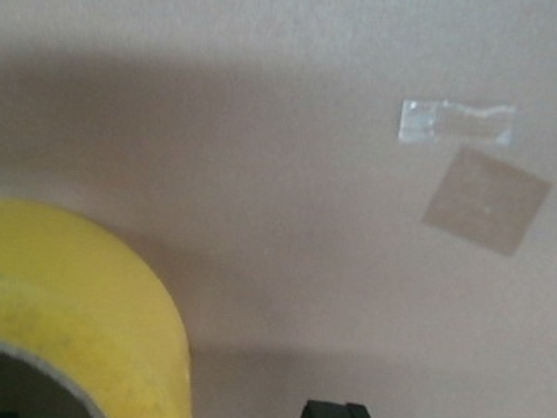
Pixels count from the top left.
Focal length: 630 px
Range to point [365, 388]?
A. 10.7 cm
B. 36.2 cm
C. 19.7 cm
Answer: C
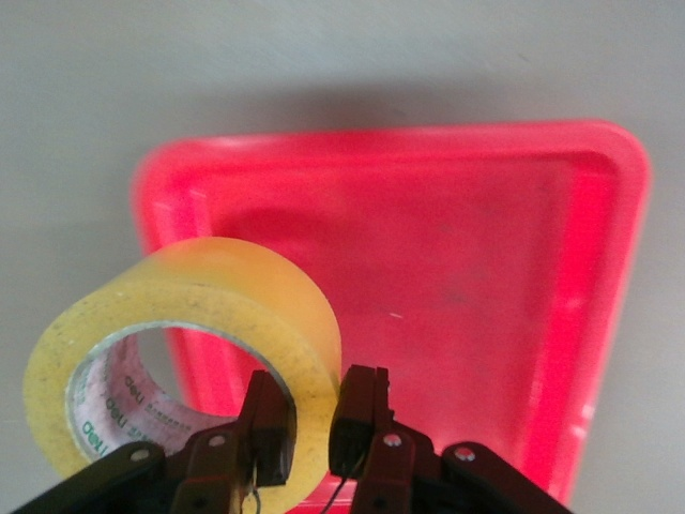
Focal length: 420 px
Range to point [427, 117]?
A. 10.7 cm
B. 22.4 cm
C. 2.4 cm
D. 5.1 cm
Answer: B
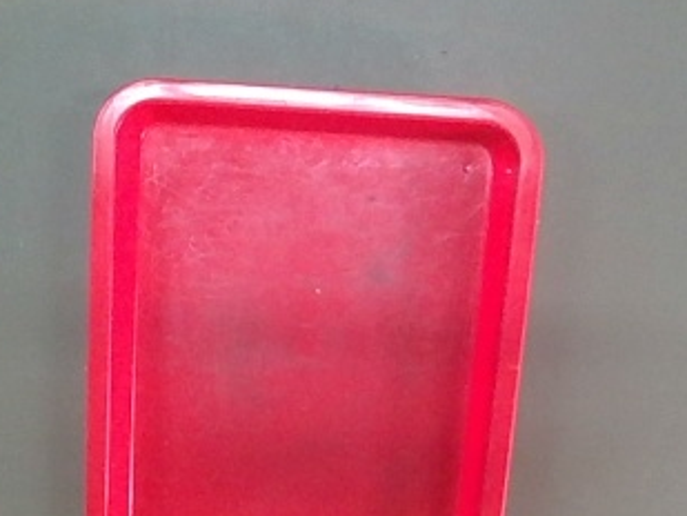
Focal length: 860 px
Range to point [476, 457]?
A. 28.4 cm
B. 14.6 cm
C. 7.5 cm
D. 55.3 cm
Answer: D
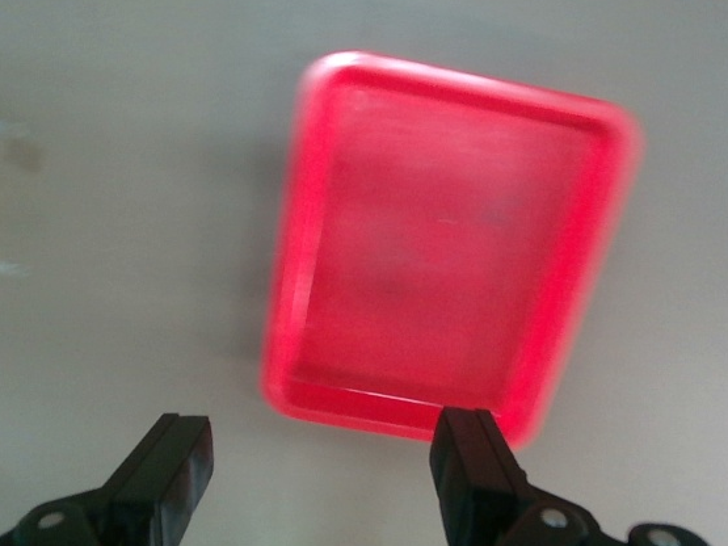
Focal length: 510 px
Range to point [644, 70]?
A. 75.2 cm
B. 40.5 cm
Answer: B
